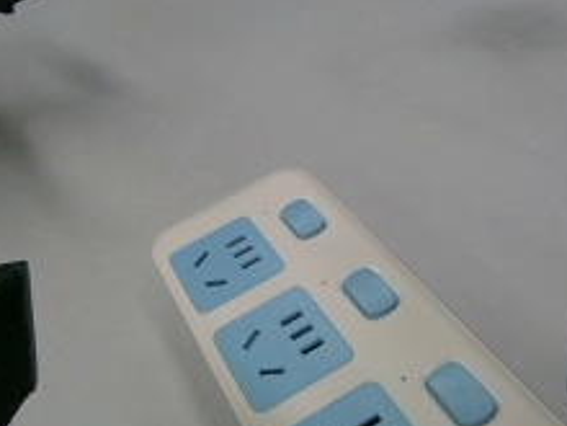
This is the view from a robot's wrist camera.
Could you check if the strip @ (x=356, y=365) is closer to the camera than 30 cm? Return JSON.
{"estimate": true}
In three-dimensional space, how far apart are the spot at (x=220, y=78) and the strip @ (x=356, y=365), in cm? Return JSON.
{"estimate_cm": 23.3}
Hey, which is nearer the camera, the spot at (x=220, y=78) or the spot at (x=444, y=264)? Return JSON.
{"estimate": "spot at (x=444, y=264)"}
Give the depth of the spot at (x=184, y=104) relative to the camera. Report lengths in cm. Return JSON.
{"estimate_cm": 33.7}
If I'm looking through this camera, how far away is the spot at (x=47, y=336), in cm? Return JSON.
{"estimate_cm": 23.2}
Is it the case that the spot at (x=292, y=151) is closer to the camera than the spot at (x=349, y=11)? Return JSON.
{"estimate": true}
Checking: how far is the spot at (x=457, y=311) from my camera right now, in cm? Return JSON.
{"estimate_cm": 20.2}
